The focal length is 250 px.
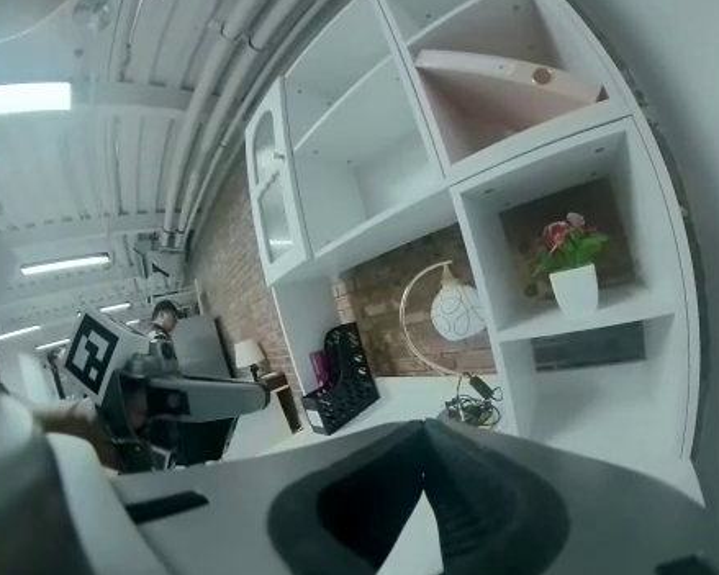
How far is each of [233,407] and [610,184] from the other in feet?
2.344

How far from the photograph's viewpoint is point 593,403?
0.330m

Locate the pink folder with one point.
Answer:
(498,69)

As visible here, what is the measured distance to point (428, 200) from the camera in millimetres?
417

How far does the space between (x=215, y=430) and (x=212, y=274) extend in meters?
2.843

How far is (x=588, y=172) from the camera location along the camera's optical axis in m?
0.304

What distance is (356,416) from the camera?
2.590 ft

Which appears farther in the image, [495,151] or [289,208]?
[289,208]

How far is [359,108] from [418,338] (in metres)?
0.709

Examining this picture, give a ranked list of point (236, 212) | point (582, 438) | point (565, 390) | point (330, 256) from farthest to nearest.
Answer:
1. point (236, 212)
2. point (330, 256)
3. point (565, 390)
4. point (582, 438)

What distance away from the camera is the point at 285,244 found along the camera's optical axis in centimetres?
74.5

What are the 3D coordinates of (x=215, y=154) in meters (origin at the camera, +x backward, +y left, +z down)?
(-1.758, 1.145, -1.003)

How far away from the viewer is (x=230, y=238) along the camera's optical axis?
2071mm

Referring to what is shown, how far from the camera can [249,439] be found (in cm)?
140.4

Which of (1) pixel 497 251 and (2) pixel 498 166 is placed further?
(1) pixel 497 251

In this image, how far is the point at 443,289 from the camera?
542mm

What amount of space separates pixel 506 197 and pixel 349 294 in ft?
2.459

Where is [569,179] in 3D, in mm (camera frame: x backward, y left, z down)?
(-332, -372, -213)
